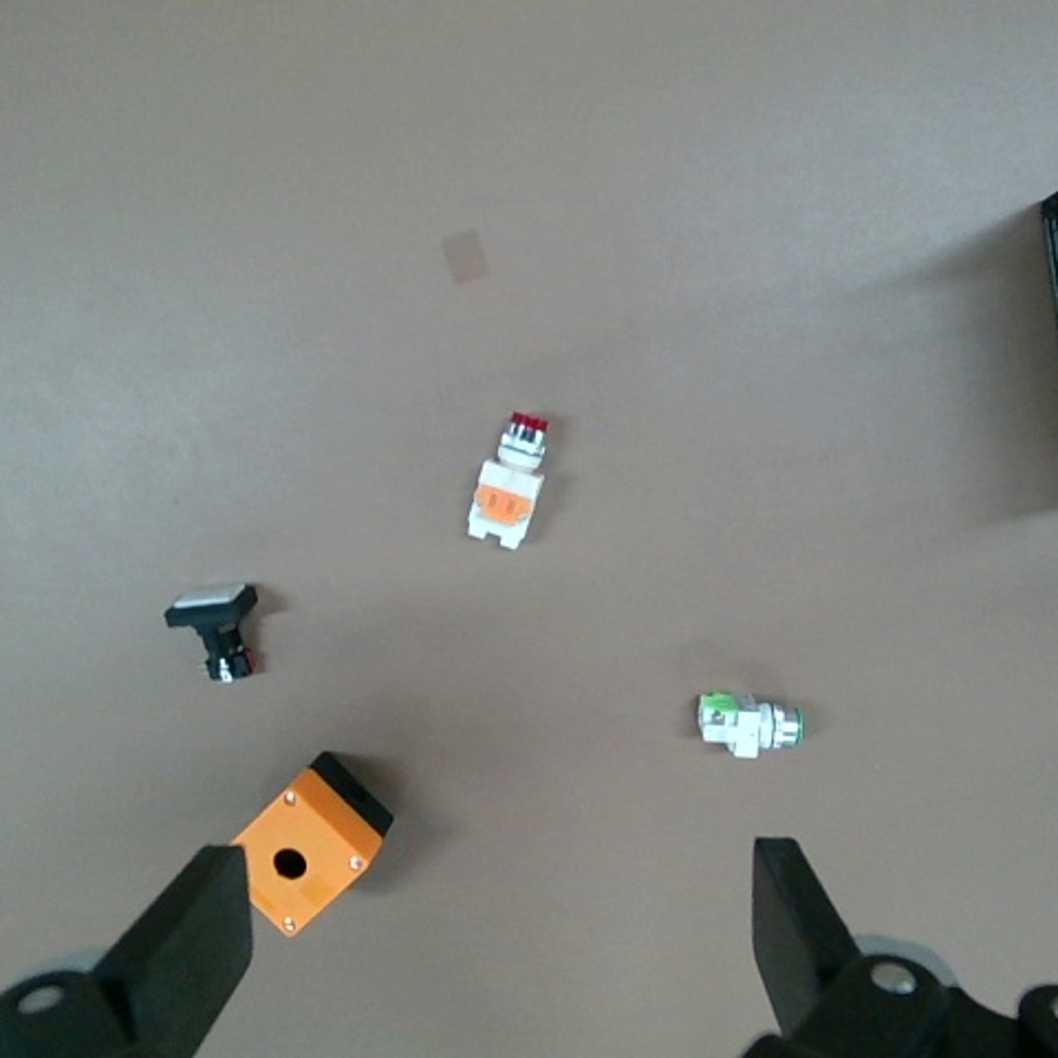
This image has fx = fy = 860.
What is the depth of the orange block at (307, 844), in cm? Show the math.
True size: about 7.0 cm
Edge pixels: (269, 806), (348, 885)
Size in the image = sqrt((348 - 269)^2 + (885 - 806)^2) = 112 px
Depth = focal length * true size / size in the image = 860 * 7.0 / 112 = 53.8 cm
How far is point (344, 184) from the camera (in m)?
0.528
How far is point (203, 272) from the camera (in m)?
0.543
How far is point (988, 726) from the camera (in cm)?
55.2
